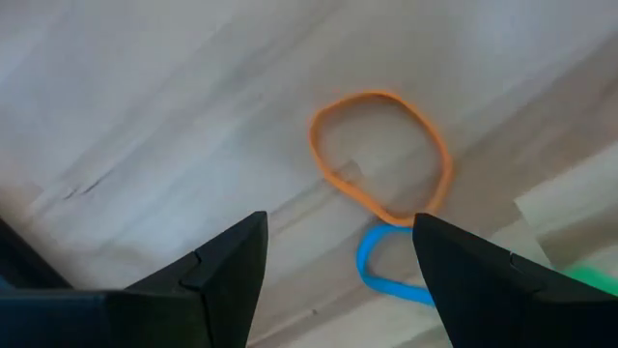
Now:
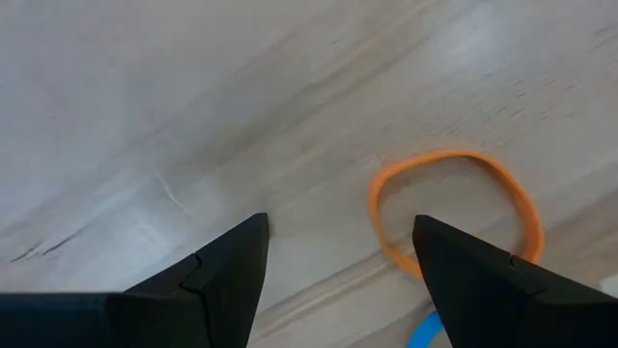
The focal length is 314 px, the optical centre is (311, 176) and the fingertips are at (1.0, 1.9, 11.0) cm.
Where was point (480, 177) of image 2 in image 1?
[393, 113]
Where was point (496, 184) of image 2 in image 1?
[407, 118]
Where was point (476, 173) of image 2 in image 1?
[389, 110]
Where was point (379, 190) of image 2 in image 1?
[315, 129]
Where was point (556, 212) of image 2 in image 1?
[462, 139]
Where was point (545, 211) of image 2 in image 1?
[451, 140]
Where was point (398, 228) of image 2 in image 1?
[337, 158]
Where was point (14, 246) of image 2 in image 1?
[65, 187]
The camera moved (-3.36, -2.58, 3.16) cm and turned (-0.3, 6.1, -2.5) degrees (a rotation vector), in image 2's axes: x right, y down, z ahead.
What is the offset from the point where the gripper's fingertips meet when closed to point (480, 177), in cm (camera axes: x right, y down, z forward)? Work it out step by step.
Same point in image 1: (393, 113)
Lens distortion: small
With the camera's turn undone = (393, 113) rotated by (0.3, -6.1, 2.5) degrees = (361, 116)
Parallax in x = 361 − 480 = -119 px
Pixels from centre = 361 − 311 = 50 px
Depth = (focal length × move right − pixels from centre × move ahead) ÷ parallax = (314 × (-3.36) − 50 × 3.16) ÷ (-119) = (-1055.04 − 158) ÷ (-119) = -1213.04 ÷ (-119) = 10.2 cm
Right of the camera = (x − centre x) × depth ÷ focal length = (480 − 311) × 10.2 ÷ 314 = 5.5 cm
Down from the camera = (y − centre y) × depth ÷ focal length = (177 − 176) × 10.2 ÷ 314 = 0.0 cm
Offset = (right, down, depth) − fingertips = (5.5, 0.0, 10.2) − (1.0, 1.9, 11.0) = (4.5, -1.9, -0.8) cm
Would closing now pinch that exact spot? no
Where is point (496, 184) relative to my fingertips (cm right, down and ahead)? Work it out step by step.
Same point in image 1: (407, 118)
Lens distortion: small
With the camera's turn undone = (407, 118) rotated by (0.3, -6.1, 2.5) degrees = (374, 121)
Parallax in x = 374 − 496 = -122 px
Pixels from centre = 374 − 311 = 63 px
Depth = (focal length × move right − pixels from centre × move ahead) ÷ parallax = (314 × (-3.36) − 63 × 3.16) ÷ (-122) = (-1055.04 − 199.08) ÷ (-122) = -1254.12 ÷ (-122) = 10.3 cm
Right of the camera = (x − centre x) × depth ÷ focal length = (496 − 311) × 10.3 ÷ 314 = 6.1 cm
Down from the camera = (y − centre y) × depth ÷ focal length = (184 − 176) × 10.3 ÷ 314 = 0.3 cm
Offset = (right, down, depth) − fingertips = (6.1, 0.3, 10.3) − (1.0, 1.9, 11.0) = (5.1, -1.6, -0.7) cm
Would closing now pinch that exact spot? no
